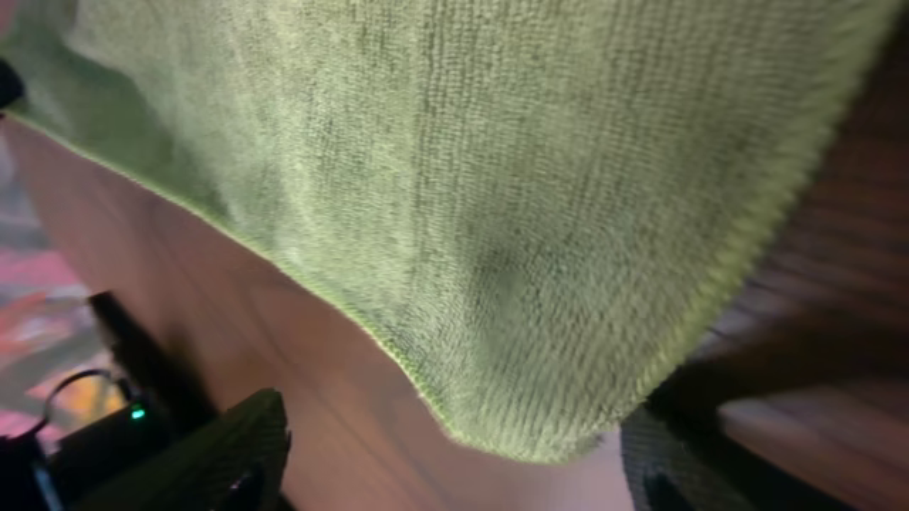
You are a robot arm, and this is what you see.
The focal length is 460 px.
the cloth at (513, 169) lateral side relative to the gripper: right
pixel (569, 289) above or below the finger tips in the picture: above
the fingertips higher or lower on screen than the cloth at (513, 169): lower
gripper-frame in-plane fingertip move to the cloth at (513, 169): right by 0.5 inches, up by 1.9 inches
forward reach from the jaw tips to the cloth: 0.7 inches
